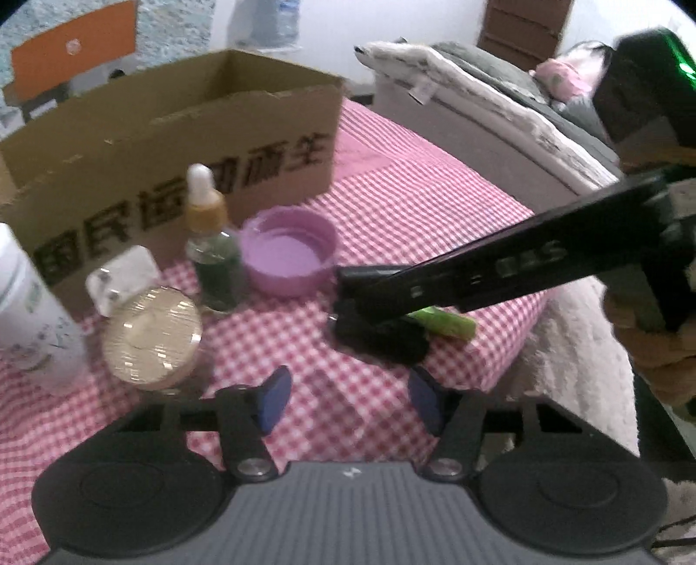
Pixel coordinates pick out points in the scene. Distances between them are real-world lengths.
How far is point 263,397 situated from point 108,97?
0.366m

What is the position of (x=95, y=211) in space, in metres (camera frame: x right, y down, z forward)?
(-0.151, -0.050, 0.143)

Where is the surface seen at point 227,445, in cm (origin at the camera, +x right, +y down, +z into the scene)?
(-2.9, 3.6, 6.8)

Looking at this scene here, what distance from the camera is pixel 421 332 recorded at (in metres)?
0.199

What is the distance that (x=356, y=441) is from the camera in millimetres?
162

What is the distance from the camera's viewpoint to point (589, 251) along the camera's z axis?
7.5 cm

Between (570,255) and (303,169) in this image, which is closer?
(570,255)

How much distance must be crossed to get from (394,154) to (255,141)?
0.215m

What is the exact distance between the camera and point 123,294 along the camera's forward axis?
148 mm

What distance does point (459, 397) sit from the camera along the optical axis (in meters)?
0.096

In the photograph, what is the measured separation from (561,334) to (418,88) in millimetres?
609

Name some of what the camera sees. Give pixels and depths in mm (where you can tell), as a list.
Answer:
- green stick (453, 323): 199 mm
- white bottle (26, 304)
- purple lid (287, 251): 235 mm
- green dropper bottle (213, 251): 161 mm
- gold-lidded jar (152, 339): 137 mm
- open cardboard box (174, 143): 155 mm

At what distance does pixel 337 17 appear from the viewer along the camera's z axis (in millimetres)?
1496

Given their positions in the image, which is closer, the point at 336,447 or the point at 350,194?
the point at 336,447

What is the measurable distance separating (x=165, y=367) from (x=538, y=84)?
4.138 feet

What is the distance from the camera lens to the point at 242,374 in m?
0.177

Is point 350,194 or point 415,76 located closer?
point 350,194

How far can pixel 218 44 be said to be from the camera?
50.07 inches
